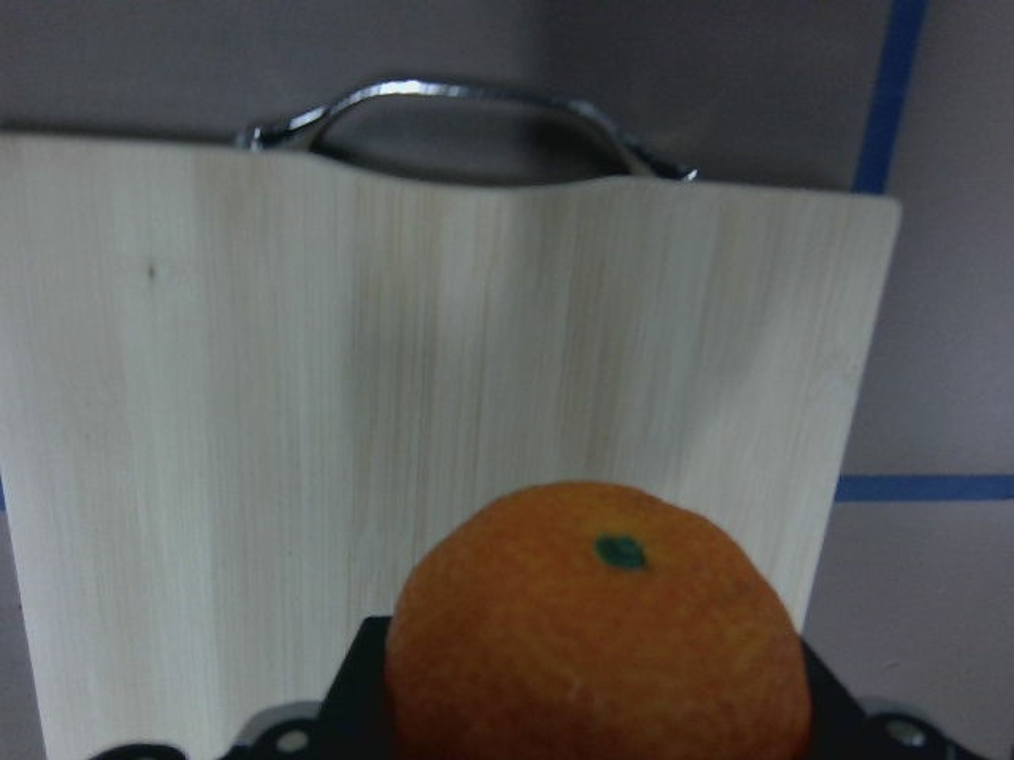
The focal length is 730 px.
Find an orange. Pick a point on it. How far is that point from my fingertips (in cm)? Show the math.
Where the fingertips would meet: at (568, 645), depth ≈ 16.0 cm
Orange: at (587, 624), depth ≈ 11.2 cm
Ahead = object depth - fingertip depth = 11.2 - 16.0 = -4.8 cm
Right of the fingertips ≈ -0.1 cm
Down from the fingertips ≈ -2.1 cm
Distance = √(ahead² + right² + down²) = √((-4.8)² + (-0.1)² + (-2.1)²) = 5.2 cm
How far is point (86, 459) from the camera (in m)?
0.212
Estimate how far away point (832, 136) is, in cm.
21.9
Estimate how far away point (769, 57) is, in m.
0.210
